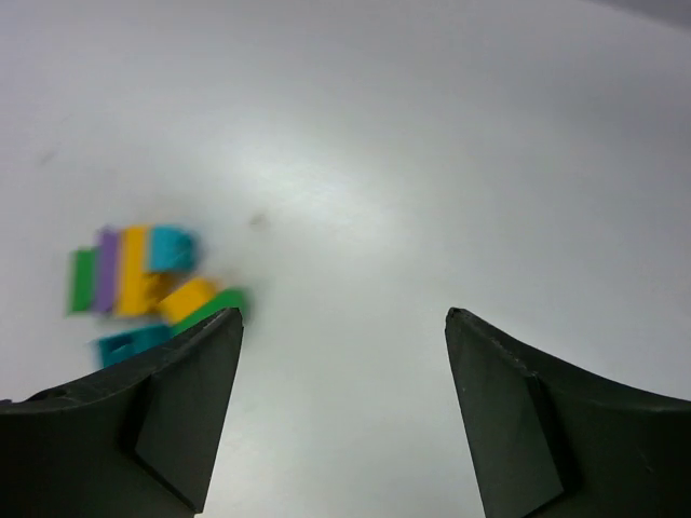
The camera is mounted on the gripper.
(1) Tell me the distance from the camera to the plain yellow lego at (198, 290). I need it in centimetres.
Solution: About 31.3 cm.
(2) The purple brick at (106, 267) is how far from the camera? I need it in centimetres.
Solution: About 32.5 cm.
(3) What would a ruler say the plain yellow lego at (198, 290) is, lengthwise? I need it in centimetres.
Solution: About 4.3 cm.
(4) How wide is the plain yellow lego at (198, 290) where the fingers would close on it? I need it in centimetres.
Solution: About 2.0 cm.
